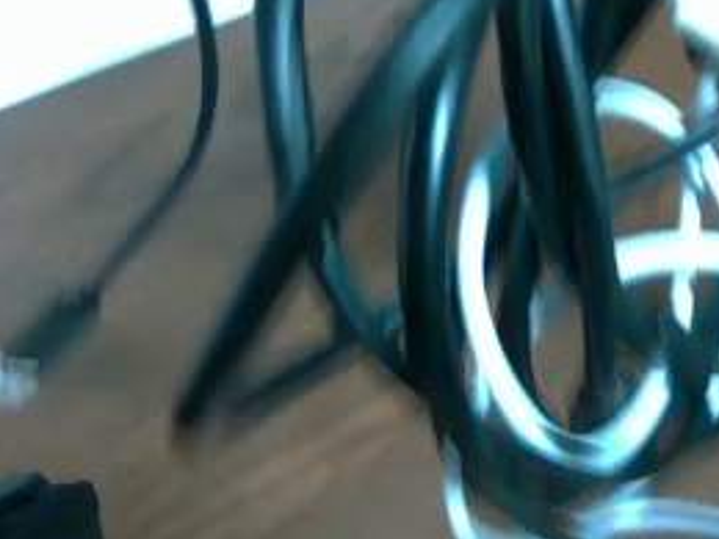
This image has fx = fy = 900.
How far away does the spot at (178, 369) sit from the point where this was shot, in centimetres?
Close to 51.3 centimetres.
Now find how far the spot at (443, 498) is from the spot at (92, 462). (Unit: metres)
0.177 metres or so.
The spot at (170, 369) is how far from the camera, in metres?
It's 0.513 metres away.
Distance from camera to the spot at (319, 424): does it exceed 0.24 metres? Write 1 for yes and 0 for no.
1
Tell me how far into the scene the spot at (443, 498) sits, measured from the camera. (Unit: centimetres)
Estimated at 47.4 centimetres.
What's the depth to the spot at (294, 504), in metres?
I'd estimate 0.469 metres.
